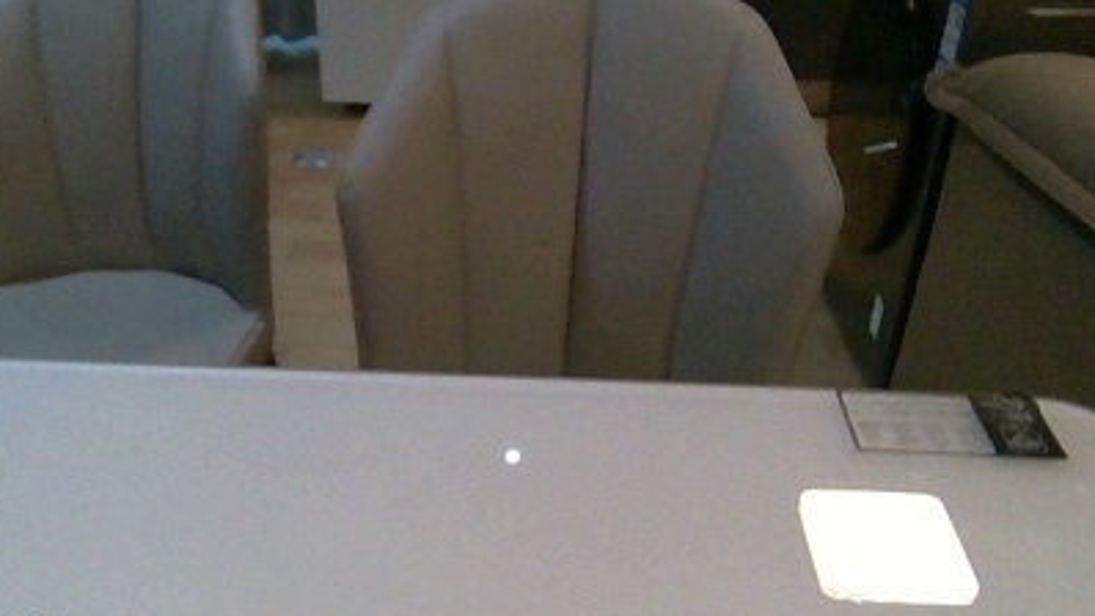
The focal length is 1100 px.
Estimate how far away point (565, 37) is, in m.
0.996
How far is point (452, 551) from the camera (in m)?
0.654
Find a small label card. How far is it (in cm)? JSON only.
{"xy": [890, 422], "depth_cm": 76.7}
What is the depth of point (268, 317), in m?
1.429
